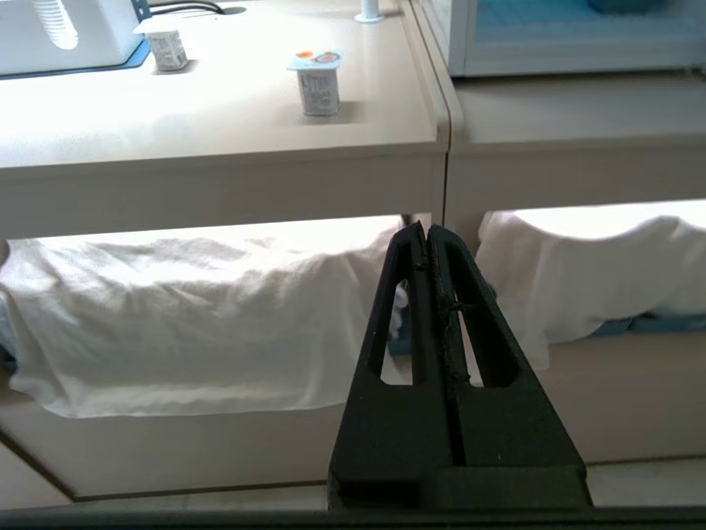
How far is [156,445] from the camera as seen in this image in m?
0.99

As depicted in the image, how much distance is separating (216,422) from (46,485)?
460mm

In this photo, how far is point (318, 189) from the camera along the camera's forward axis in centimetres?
57.1

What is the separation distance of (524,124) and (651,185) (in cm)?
18.2

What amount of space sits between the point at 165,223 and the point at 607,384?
0.81 m

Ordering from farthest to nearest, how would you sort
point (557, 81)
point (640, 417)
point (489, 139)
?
1. point (640, 417)
2. point (557, 81)
3. point (489, 139)

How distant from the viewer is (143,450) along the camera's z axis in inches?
39.60

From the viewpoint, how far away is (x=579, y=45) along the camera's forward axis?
60.0 centimetres

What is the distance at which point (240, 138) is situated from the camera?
0.56 m

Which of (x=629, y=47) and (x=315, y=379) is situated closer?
(x=629, y=47)

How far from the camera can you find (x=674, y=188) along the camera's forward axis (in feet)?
1.86

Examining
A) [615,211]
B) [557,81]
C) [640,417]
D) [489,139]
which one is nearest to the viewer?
[489,139]

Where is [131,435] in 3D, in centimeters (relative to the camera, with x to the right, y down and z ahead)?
(-43.0, 33.1, 95.7)

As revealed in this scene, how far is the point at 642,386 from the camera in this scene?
87.9 cm

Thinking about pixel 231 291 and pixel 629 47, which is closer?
pixel 629 47

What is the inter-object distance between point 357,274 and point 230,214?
29.1 centimetres

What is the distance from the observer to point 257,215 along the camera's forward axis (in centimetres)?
59.6

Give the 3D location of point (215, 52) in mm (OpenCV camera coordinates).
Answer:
(-224, -348, 800)

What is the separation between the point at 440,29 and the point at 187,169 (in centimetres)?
39.6

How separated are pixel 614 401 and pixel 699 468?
1.410 feet

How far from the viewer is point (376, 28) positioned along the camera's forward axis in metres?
0.85

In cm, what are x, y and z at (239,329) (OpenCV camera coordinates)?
(-20.2, 11.5, 86.8)

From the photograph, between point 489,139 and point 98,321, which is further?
point 98,321
